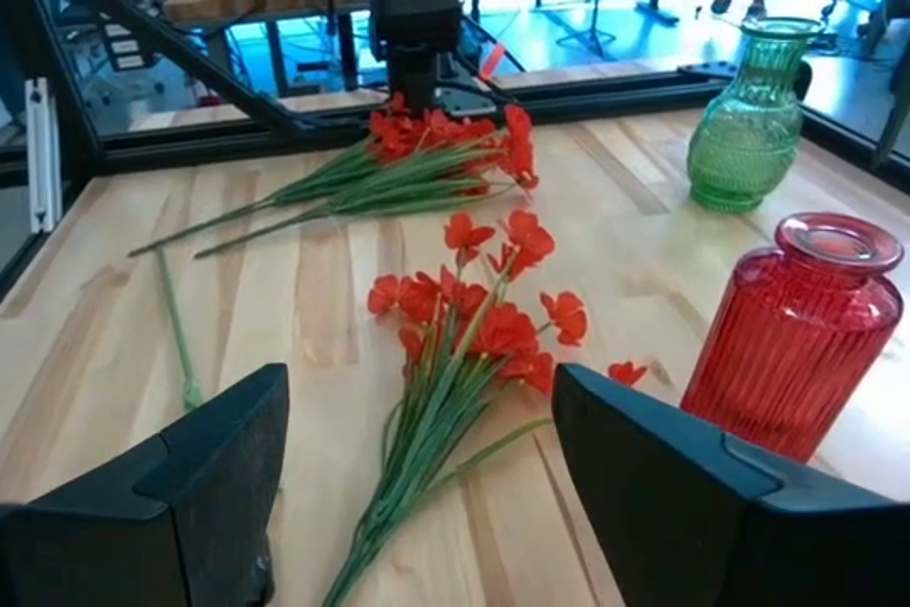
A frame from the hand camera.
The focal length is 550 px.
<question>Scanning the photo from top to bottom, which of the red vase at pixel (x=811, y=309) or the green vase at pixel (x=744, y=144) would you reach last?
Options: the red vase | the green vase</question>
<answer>the red vase</answer>
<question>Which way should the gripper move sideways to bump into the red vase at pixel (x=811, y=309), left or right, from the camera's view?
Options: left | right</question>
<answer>right</answer>
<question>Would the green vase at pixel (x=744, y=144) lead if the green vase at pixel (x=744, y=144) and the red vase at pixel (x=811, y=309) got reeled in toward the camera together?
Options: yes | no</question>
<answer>no</answer>
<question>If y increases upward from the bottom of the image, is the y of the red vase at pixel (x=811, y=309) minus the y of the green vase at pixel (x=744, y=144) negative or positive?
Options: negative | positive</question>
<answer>negative</answer>
